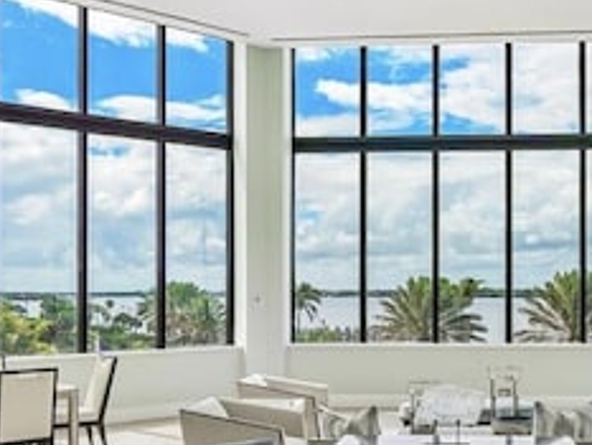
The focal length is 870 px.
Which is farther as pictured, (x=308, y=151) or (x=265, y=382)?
(x=308, y=151)

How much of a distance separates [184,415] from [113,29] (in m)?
5.94

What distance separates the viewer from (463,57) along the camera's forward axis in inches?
409

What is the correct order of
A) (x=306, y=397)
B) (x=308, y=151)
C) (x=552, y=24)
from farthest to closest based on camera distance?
(x=308, y=151), (x=552, y=24), (x=306, y=397)

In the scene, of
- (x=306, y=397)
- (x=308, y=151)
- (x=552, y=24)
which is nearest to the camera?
(x=306, y=397)

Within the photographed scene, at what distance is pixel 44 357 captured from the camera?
934 centimetres

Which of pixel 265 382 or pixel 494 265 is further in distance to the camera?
pixel 494 265

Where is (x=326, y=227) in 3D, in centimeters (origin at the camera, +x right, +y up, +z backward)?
(40, -6, -1067)

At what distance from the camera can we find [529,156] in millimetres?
10174

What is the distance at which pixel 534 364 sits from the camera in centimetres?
980

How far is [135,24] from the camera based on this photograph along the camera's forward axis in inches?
404

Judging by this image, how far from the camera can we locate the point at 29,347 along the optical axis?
374 inches

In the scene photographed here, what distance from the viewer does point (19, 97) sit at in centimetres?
961

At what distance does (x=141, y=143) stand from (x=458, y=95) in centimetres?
373

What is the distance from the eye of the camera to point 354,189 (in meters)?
10.6

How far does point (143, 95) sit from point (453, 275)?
4.11 m

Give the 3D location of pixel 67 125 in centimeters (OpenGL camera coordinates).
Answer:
(-235, 101, -981)

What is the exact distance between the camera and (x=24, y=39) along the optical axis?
966cm

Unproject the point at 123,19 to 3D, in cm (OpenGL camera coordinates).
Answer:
(-184, 224, -1016)

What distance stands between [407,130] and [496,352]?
2.87m

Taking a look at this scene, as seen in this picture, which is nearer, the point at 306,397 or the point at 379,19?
the point at 306,397

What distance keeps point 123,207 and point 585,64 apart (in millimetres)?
5584

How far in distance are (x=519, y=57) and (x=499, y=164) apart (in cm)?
131
